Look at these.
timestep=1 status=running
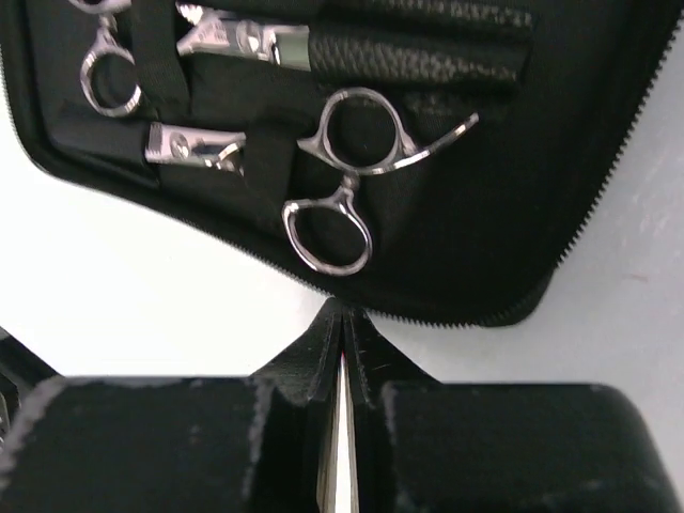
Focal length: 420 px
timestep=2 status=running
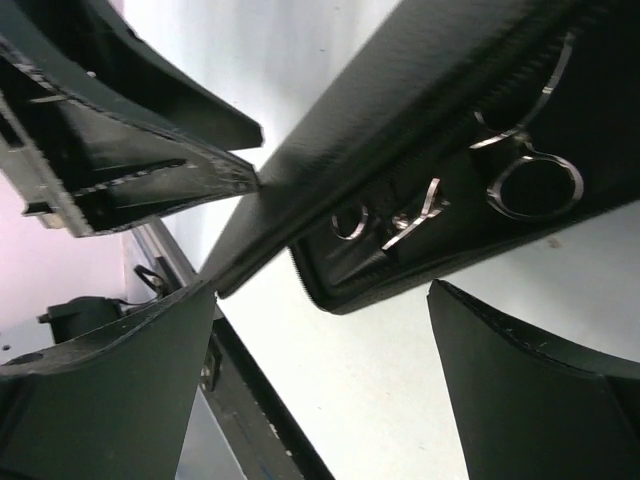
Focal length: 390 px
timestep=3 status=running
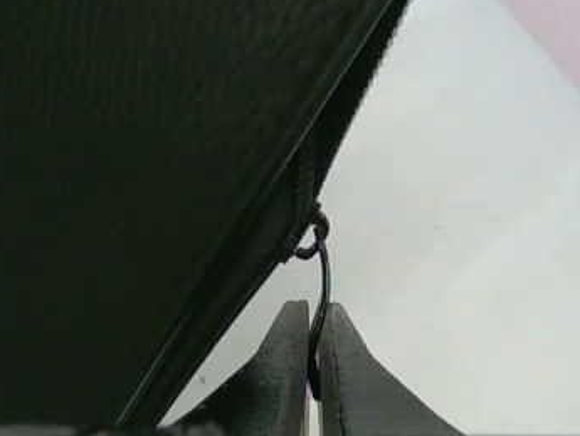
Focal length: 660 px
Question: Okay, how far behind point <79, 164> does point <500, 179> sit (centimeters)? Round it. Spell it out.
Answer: Forty-three centimetres

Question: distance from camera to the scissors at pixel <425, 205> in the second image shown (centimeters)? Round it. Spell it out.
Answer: Eighteen centimetres

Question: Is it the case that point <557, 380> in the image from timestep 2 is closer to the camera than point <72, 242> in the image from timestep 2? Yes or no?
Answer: Yes

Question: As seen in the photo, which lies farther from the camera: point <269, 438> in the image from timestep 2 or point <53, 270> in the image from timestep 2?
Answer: Point <53, 270> in the image from timestep 2

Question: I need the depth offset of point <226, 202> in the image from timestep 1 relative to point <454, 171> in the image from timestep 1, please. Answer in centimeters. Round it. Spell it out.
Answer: Four centimetres

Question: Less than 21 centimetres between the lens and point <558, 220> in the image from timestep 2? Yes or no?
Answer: Yes

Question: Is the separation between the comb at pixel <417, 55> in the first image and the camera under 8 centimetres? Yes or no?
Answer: No

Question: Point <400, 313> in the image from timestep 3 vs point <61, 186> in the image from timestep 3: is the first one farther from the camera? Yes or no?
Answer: Yes

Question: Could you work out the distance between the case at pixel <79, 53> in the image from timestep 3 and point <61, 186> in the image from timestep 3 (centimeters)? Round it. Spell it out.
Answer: Two centimetres

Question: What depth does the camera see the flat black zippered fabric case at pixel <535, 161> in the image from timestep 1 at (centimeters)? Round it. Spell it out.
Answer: Eleven centimetres

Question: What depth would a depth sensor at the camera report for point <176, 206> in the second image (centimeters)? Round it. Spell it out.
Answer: Nineteen centimetres

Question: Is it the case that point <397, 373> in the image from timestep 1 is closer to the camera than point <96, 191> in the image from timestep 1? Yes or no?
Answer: Yes

